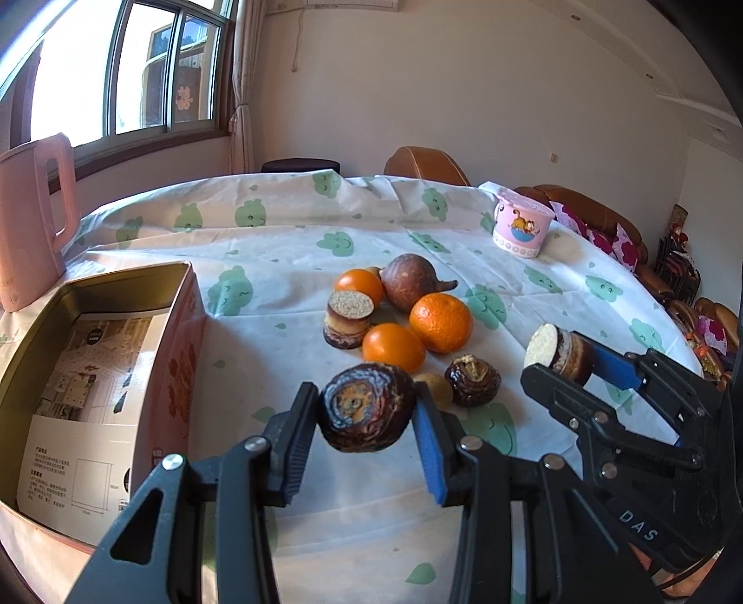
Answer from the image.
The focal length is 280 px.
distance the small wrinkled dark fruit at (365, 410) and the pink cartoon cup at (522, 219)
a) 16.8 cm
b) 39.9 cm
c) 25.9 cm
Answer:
b) 39.9 cm
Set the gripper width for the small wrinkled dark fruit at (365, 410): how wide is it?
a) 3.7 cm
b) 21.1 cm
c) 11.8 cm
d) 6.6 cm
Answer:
a) 3.7 cm
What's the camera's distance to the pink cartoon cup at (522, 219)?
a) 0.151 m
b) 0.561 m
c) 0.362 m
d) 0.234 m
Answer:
c) 0.362 m
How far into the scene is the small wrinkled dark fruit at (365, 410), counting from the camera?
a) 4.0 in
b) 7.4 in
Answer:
a) 4.0 in
